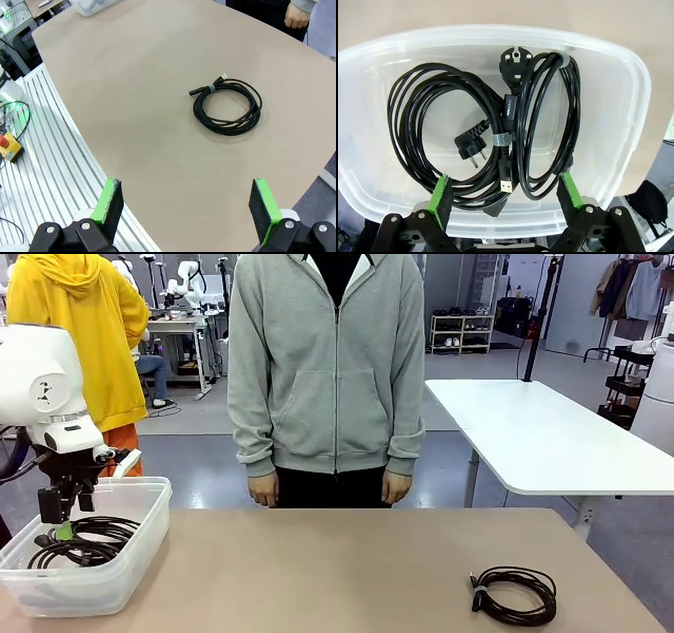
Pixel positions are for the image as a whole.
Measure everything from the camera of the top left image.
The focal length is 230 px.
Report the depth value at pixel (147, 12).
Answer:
76.2 centimeters
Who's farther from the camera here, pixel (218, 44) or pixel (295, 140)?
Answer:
pixel (218, 44)
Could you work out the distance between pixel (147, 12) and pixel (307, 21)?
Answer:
60.7 centimeters
